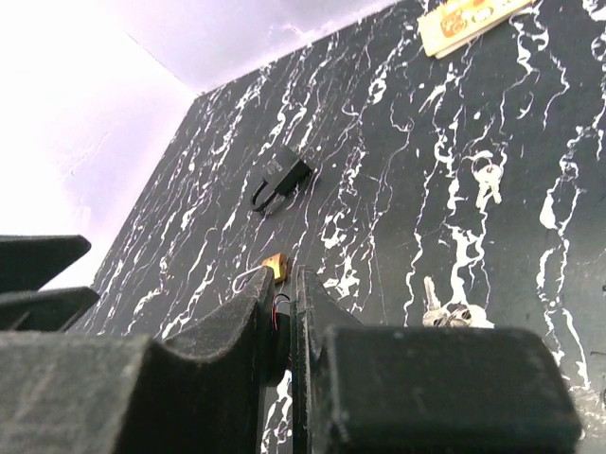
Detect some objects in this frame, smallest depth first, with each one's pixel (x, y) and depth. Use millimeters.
- silver key: [478, 315]; 245 mm
- silver key: [435, 315]; 263 mm
- silver key: [489, 178]; 291 mm
- black padlock: [286, 169]; 437 mm

